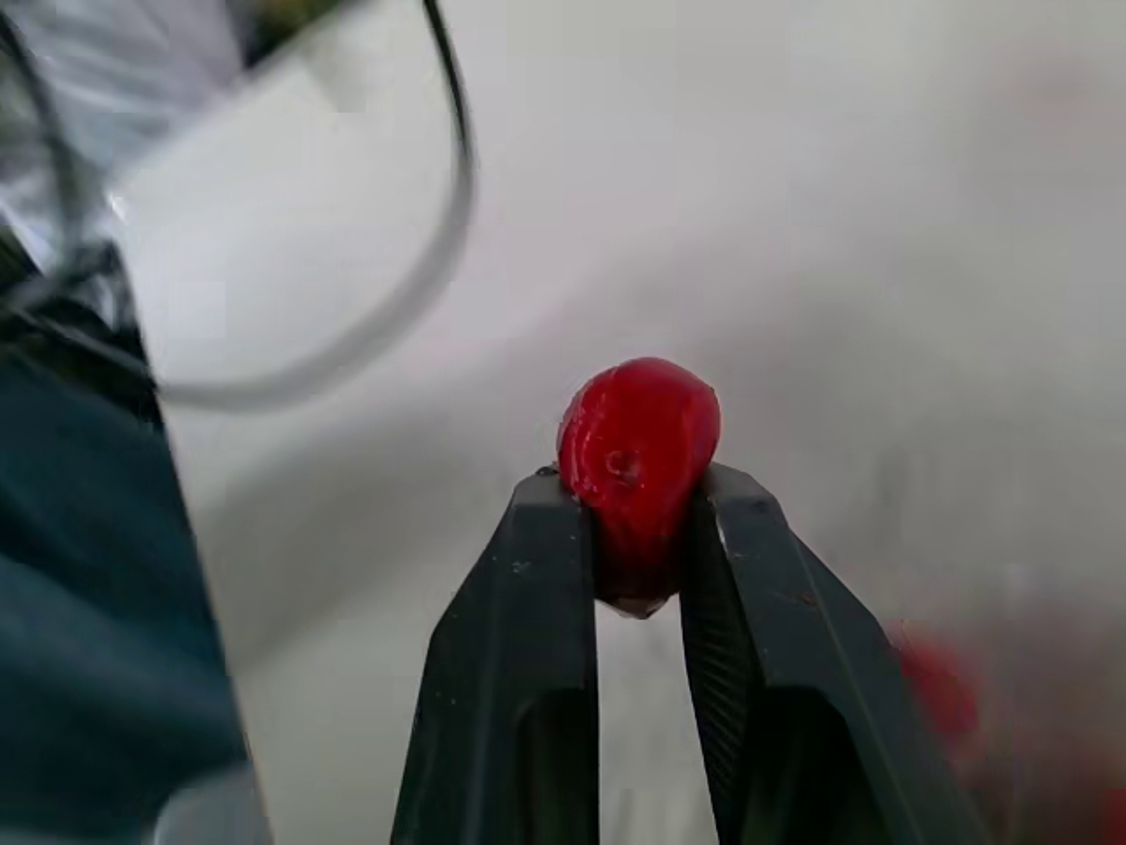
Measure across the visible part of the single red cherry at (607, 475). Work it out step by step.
Actual size ≈ 1.6 cm
Edge pixels: (559, 463), (688, 497)
Apparent size = √((688 − 559)² + (497 − 463)²) = 133 px
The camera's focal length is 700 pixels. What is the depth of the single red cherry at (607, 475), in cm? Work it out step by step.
Distance = focal length × actual size / apparent size = 700 × 1.6 / 133 = 8.4 cm
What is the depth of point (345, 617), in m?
0.252
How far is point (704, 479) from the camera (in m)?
0.083
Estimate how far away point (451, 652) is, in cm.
6.3
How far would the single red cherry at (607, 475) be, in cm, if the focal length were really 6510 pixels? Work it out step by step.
Distance = focal length × actual size / apparent size = 6510 × 1.6 / 133 = 78.3 cm
